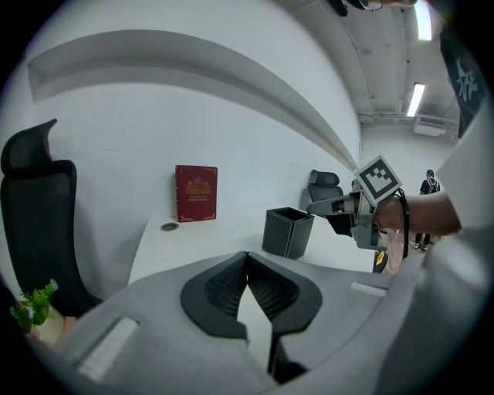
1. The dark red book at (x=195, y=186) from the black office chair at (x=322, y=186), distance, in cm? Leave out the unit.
109.1
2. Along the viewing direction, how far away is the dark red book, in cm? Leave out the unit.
42.5
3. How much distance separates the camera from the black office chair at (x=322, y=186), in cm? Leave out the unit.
100.8
